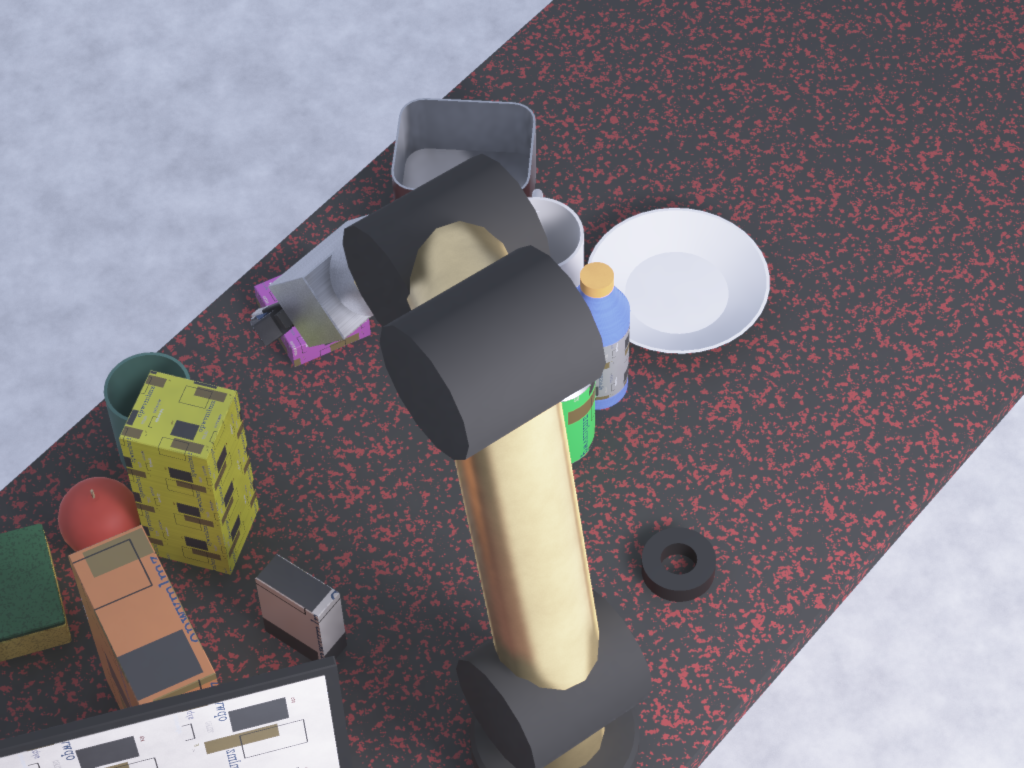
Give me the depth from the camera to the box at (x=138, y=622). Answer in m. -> 1.93 m
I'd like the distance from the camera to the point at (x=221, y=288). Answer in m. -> 3.31 m
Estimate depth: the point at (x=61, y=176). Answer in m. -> 3.43 m
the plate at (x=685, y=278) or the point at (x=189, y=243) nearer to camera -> the plate at (x=685, y=278)
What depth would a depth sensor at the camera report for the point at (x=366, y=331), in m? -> 2.34 m
